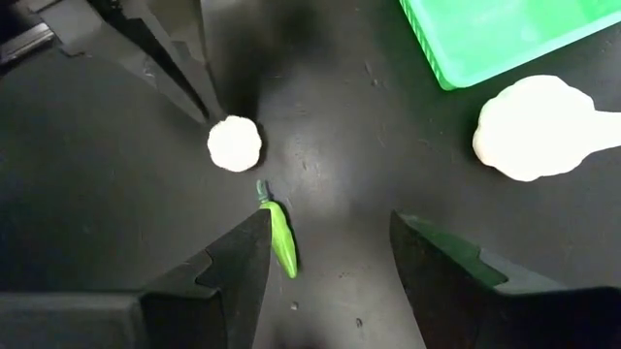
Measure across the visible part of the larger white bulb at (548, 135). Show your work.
Real size ≈ 5.5 cm
Edge pixels: (521, 80), (567, 172)
Size in pixels = √((567 - 521)² + (172 - 80)²) = 103 px
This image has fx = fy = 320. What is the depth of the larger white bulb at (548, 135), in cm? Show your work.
Distance from the camera = focal length × real size / size in pixels = 320 × 5.5 / 103 = 17.1 cm
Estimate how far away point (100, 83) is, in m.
0.260
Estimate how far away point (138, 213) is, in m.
0.245
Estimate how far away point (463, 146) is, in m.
0.202
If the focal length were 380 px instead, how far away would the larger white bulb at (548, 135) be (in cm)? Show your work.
Distance from the camera = focal length × real size / size in pixels = 380 × 5.5 / 103 = 20.3 cm
